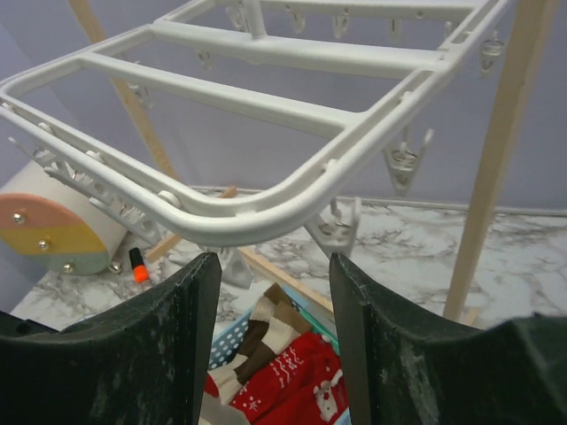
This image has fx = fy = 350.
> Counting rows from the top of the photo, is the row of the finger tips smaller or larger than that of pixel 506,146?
The row number is larger for the finger tips.
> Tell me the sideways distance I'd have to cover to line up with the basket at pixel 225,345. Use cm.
8.8 cm to the left to line up with the basket at pixel 225,345.
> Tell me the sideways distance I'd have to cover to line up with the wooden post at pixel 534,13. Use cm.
11.6 cm to the right to line up with the wooden post at pixel 534,13.
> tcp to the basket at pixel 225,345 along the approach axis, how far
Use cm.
11.2 cm from the fingertips.
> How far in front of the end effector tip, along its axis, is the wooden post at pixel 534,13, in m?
Around 0.083 m forward.
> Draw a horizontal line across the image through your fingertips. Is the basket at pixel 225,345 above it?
No.
